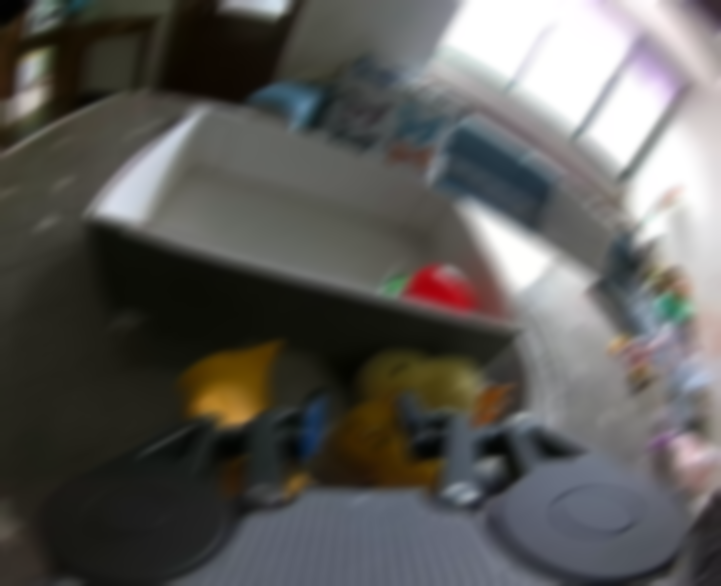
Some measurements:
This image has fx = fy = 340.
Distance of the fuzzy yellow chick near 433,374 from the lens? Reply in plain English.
Estimated at 0.18 m.

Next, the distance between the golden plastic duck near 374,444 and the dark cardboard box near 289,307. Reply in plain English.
Approximately 0.08 m.

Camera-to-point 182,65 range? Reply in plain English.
1.51 m.

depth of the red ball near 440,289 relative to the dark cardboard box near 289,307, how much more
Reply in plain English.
The gap is 0.06 m.

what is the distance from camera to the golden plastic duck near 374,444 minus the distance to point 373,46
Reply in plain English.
Roughly -1.21 m.

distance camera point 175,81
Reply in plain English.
It's about 1.58 m away.

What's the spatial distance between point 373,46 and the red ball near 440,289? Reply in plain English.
Roughly 1.83 m in a straight line.

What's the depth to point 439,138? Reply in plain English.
Its depth is about 1.39 m.

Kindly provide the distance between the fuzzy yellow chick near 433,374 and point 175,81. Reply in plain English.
Looks like 2.51 m.

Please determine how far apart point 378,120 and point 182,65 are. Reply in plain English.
Somewhere around 1.51 m.

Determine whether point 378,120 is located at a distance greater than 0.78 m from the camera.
Yes.

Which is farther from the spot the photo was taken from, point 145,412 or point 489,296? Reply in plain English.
Probably point 489,296.

